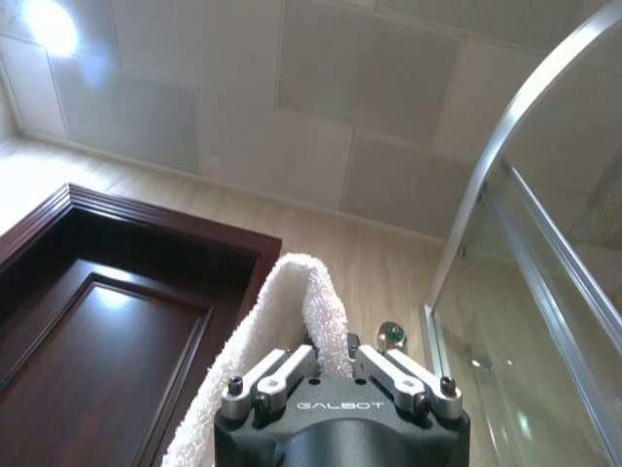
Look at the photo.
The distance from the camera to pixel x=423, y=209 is 127 cm.
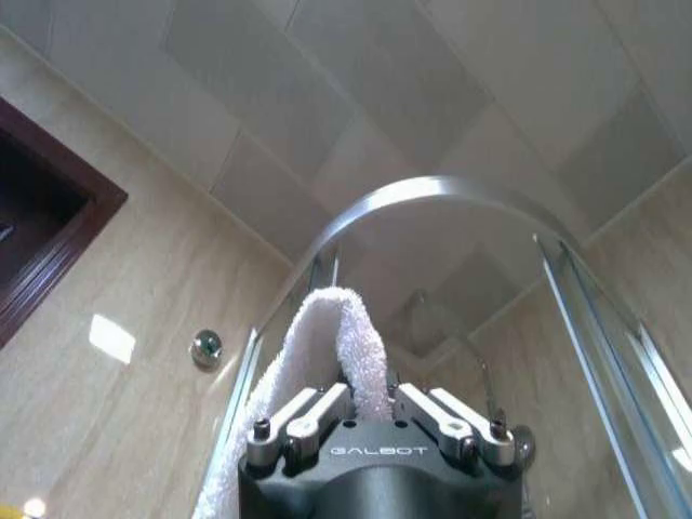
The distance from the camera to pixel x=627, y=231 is 124 cm.
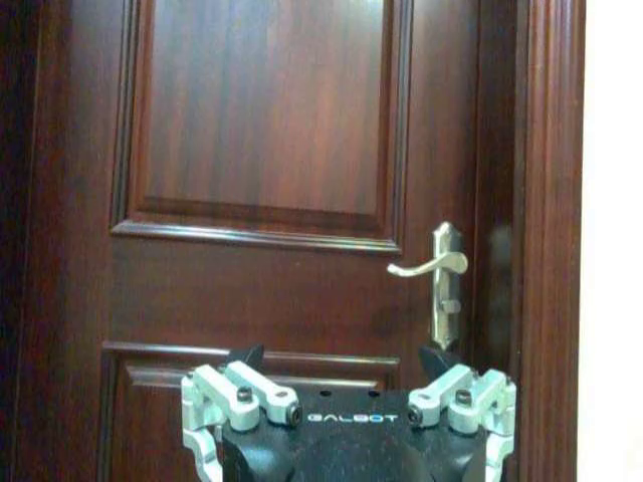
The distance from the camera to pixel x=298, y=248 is 50 cm.
